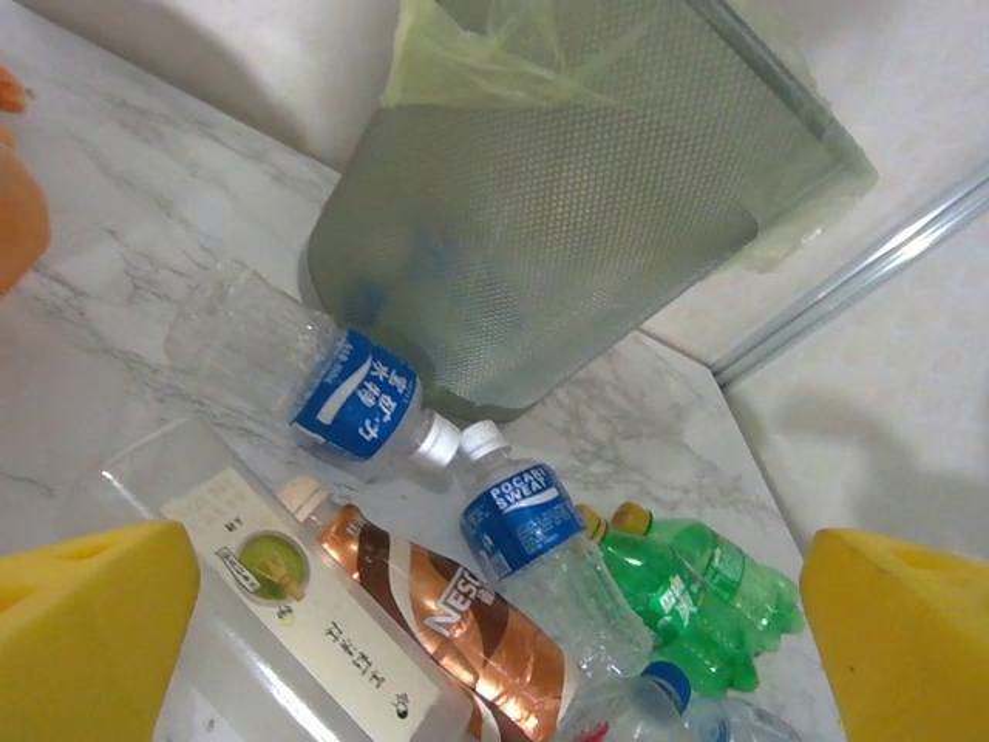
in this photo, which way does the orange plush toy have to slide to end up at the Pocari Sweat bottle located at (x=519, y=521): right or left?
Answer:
right
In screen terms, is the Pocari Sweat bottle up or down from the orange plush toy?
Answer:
down
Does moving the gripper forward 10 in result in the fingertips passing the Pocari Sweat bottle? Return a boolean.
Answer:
true
